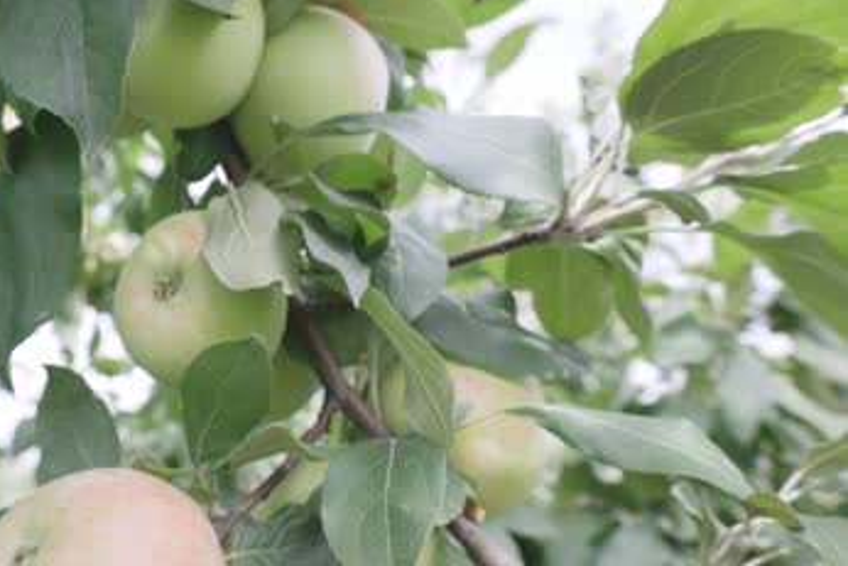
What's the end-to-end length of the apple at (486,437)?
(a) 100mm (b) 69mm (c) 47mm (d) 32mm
b
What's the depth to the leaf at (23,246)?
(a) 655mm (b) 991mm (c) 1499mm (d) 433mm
a
